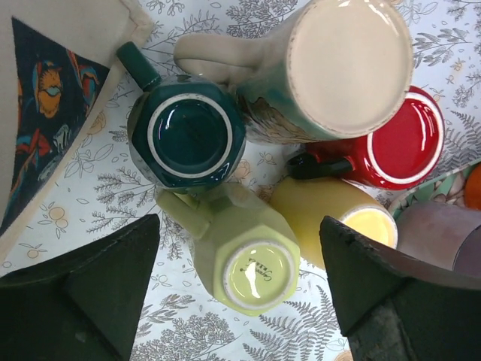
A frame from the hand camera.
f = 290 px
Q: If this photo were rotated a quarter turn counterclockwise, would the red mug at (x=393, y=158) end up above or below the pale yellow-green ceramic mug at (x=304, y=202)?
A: above
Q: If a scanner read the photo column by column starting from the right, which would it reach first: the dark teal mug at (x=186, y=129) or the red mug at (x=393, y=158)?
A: the red mug
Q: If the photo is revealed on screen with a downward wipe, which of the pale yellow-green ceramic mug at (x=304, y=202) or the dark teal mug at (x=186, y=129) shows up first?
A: the dark teal mug
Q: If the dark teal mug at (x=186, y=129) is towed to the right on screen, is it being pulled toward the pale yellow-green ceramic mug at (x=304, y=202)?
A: yes
